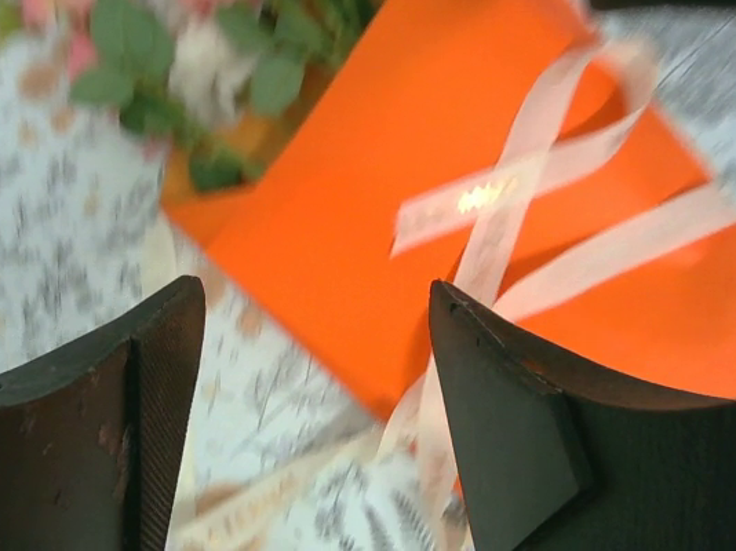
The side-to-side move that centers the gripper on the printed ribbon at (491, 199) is 10.1 centimeters right.
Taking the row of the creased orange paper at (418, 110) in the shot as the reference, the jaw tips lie below it.
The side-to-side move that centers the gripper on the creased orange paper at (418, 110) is 6.0 centimeters right.
